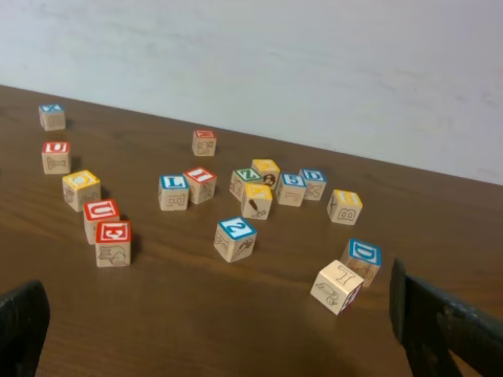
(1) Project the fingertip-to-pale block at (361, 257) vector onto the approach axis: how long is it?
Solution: 20.0 cm
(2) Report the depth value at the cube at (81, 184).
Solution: 36.0 cm
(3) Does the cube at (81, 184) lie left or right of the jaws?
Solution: left
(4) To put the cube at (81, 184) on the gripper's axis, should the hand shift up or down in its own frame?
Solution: down
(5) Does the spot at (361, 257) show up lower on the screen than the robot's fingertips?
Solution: no
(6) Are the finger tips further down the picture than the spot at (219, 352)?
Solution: no
